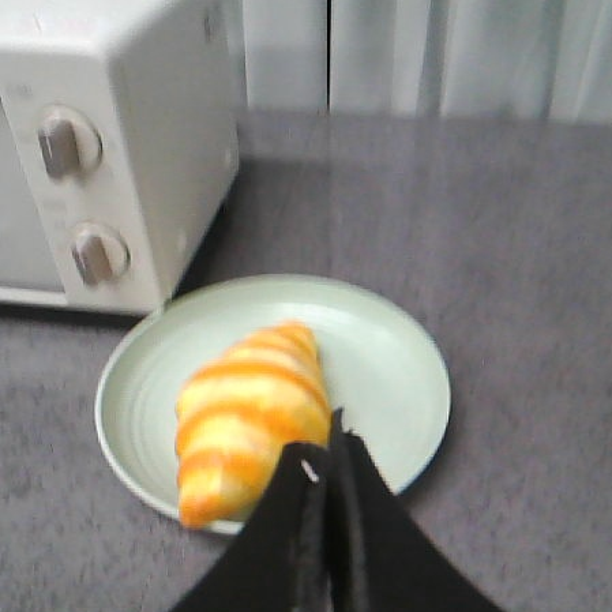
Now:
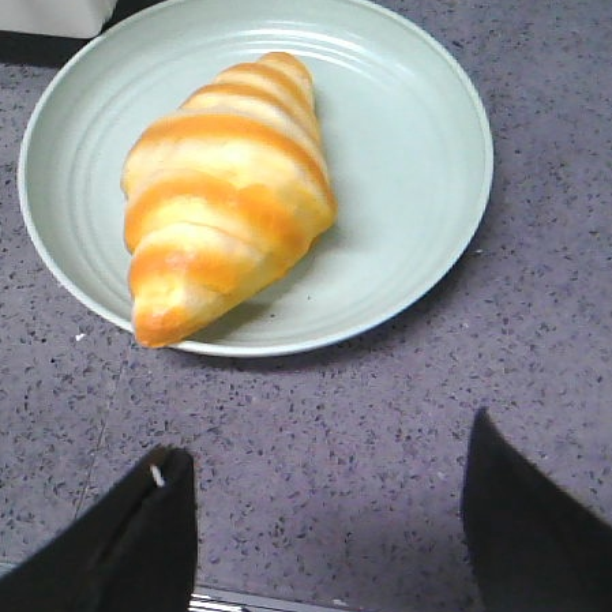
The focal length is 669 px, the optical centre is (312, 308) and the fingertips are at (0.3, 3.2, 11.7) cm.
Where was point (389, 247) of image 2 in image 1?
[376, 456]
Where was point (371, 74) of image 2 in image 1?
[358, 336]
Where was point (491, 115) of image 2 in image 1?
[448, 364]
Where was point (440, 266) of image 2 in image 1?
[417, 468]
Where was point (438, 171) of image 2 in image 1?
[410, 402]
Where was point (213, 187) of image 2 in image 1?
[244, 409]
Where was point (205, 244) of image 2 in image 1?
[237, 447]
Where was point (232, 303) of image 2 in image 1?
[254, 491]
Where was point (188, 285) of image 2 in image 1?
[223, 477]
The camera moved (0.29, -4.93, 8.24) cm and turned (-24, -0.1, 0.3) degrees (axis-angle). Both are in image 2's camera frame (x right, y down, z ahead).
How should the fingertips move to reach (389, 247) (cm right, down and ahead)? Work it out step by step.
In image 1: (376, 456)
Lens distortion: small
With the camera's turn undone = (376, 456) rotated by (24, 0.1, -0.3) degrees = (377, 171)
Shift in y = 171 − 247 = -76 px
Pixels from centre = 171 − 308 = -137 px
Depth = (focal length × move down − pixels from centre × move ahead) ÷ shift = (669 × (-4.93) − (-137) × 8.24) ÷ (-76) = (-3298.17 − (-1128.88)) ÷ (-76) = -2169.29 ÷ (-76) = 28.5 cm
Right of the camera = (x − centre x) × depth ÷ focal length = (389 − 312) × 28.5 ÷ 669 = 3.3 cm
Down from the camera = (y − centre y) × depth ÷ focal length = (247 − 308) × 28.5 ÷ 669 = -2.6 cm
From the fingertips = (right, down, depth) − fingertips = (3.3, -2.6, 28.5) − (0.3, 3.2, 11.7) = (3.0, -5.8, 16.8) cm
Would the fingertips close on that exact spot? no
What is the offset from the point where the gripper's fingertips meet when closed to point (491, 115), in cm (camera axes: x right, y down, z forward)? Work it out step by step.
In image 1: (448, 364)
Lens distortion: small
With the camera's turn undone = (448, 364) rotated by (24, 0.1, -0.3) degrees = (456, 74)
Shift in y = 74 − 115 = -41 px
Pixels from centre = 74 − 308 = -234 px
Depth = (focal length × move down − pixels from centre × move ahead) ÷ shift = (669 × (-4.93) − (-234) × 8.24) ÷ (-41) = (-3298.17 − (-1928.16)) ÷ (-41) = -1370.01 ÷ (-41) = 33.4 cm
Right of the camera = (x − centre x) × depth ÷ focal length = (491 − 312) × 33.4 ÷ 669 = 8.9 cm
Down from the camera = (y − centre y) × depth ÷ focal length = (115 − 308) × 33.4 ÷ 669 = -9.6 cm
From the fingertips = (right, down, depth) − fingertips = (8.9, -9.6, 33.4) − (0.3, 3.2, 11.7) = (8.6, -12.8, 21.7) cm
Would the fingertips close on that exact spot? no
